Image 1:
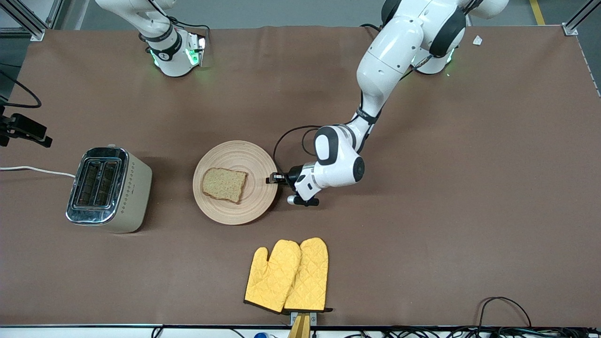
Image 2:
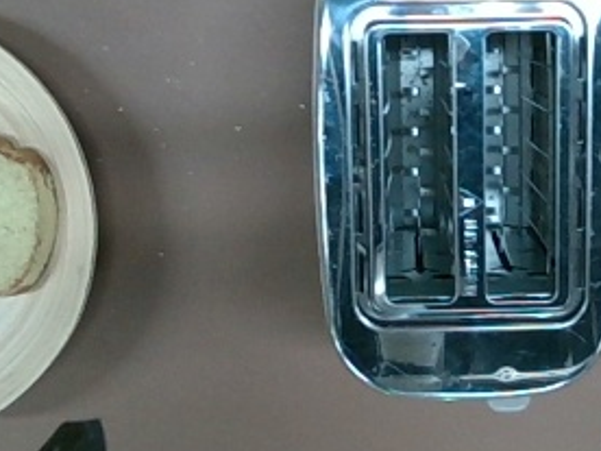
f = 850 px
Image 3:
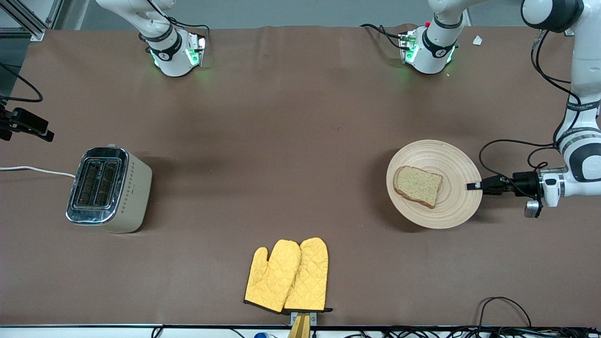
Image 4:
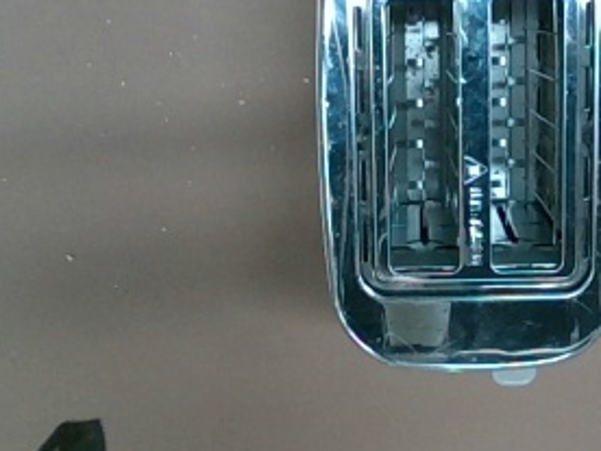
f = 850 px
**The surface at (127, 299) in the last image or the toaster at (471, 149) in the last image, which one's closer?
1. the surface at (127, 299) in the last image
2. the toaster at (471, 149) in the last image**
2

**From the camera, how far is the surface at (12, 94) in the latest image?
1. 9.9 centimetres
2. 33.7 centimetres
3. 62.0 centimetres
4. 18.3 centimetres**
3

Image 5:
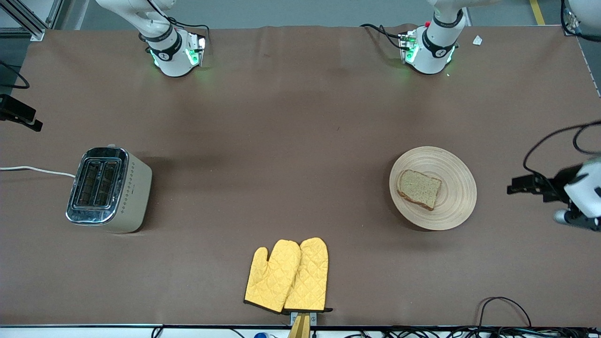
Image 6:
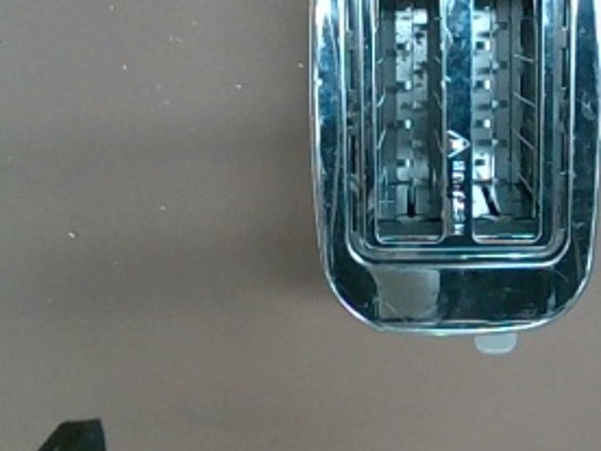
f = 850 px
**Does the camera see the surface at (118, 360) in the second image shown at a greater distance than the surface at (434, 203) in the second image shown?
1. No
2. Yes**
2

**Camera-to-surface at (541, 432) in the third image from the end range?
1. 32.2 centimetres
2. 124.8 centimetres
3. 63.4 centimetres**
3

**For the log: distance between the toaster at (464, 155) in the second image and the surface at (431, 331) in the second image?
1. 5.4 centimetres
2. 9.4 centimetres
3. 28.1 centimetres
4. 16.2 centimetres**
2

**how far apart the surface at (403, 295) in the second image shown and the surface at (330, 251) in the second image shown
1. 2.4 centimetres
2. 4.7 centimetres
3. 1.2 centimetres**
2

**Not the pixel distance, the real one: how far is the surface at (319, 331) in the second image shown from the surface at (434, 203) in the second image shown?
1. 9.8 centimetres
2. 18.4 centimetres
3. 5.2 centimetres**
2

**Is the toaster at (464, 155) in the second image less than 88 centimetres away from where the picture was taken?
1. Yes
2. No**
1

